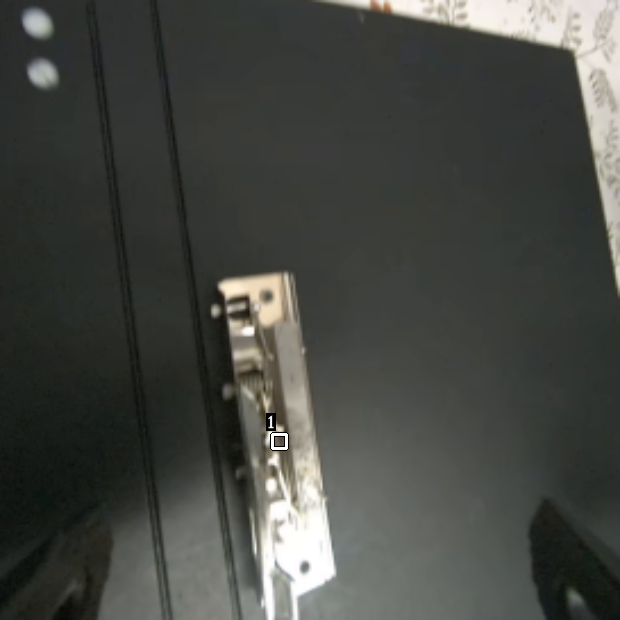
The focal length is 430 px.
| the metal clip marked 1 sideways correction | 0.5 inches left |
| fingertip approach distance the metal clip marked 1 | 1.8 inches |
